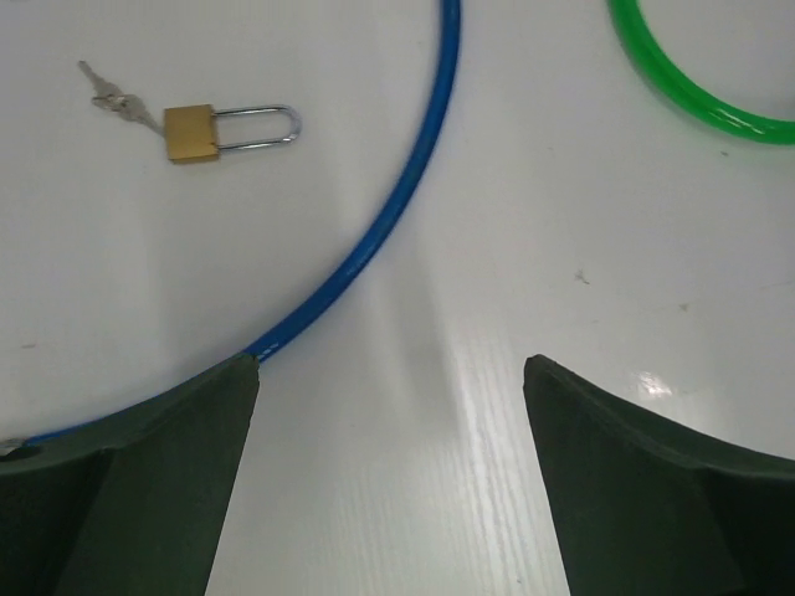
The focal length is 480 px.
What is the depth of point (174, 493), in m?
0.095
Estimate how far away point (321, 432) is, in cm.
25.8
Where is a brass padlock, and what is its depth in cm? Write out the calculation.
Position in the image: (189, 127)
Edge pixels: (166, 137), (300, 123)
Apparent span = √((300 - 166)² + (137 - 123)²) = 135 px
True span ≈ 7.3 cm
Distance = focal length × true span / apparent span = 480 × 7.3 / 135 = 26.0 cm
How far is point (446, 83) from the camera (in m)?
0.268
